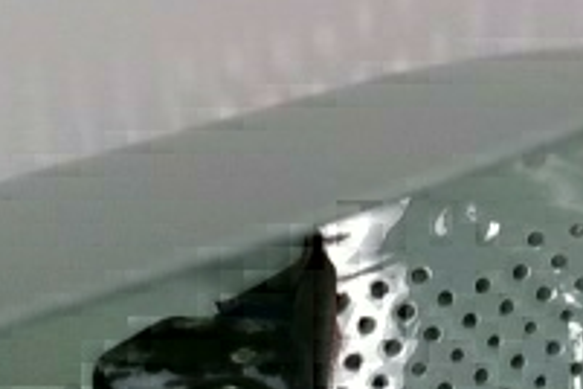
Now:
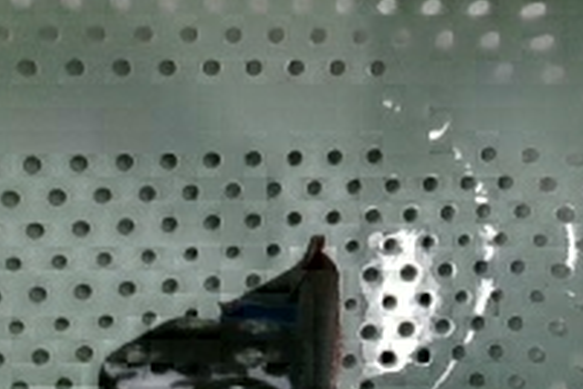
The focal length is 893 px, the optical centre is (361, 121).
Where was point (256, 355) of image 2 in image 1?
on the gripper
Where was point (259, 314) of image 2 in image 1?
on the gripper
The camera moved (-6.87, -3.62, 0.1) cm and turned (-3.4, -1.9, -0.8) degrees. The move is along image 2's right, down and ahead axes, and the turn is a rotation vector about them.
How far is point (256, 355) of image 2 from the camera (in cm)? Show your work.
Match in image 1: it moves with the camera, so can't triangulate
Estimated depth ≈ 11.6 cm
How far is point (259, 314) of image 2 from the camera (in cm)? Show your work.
Match in image 1: it moves with the camera, so can't triangulate
Estimated depth ≈ 12.9 cm
